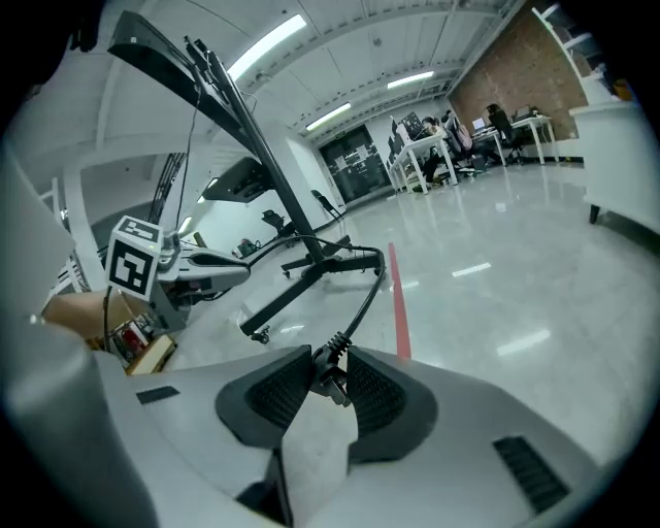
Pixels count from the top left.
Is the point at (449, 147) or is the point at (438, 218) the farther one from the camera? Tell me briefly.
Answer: Looks like the point at (449, 147).
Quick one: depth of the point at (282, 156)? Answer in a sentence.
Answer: Its depth is about 3.00 meters.
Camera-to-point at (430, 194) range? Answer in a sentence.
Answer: It's about 1.86 meters away.
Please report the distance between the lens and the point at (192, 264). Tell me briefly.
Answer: Around 0.17 meters.
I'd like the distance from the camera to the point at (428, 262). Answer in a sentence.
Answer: I'd say 0.54 meters.
